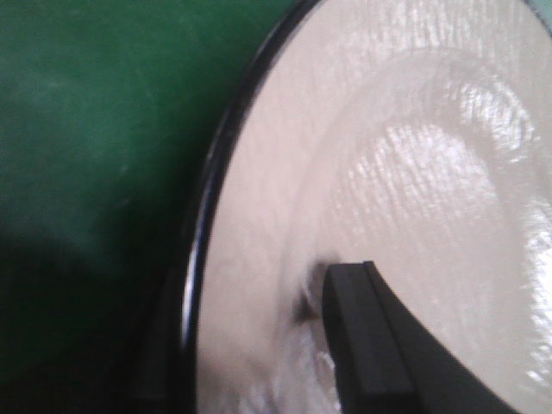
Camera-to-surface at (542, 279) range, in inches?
7.0 inches
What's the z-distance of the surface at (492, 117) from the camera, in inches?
6.4 inches
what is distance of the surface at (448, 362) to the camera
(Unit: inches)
2.8 inches
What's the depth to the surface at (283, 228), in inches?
4.5 inches
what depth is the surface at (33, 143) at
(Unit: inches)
4.0 inches
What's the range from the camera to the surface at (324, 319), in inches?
4.3 inches
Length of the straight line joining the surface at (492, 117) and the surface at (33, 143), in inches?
6.1 inches
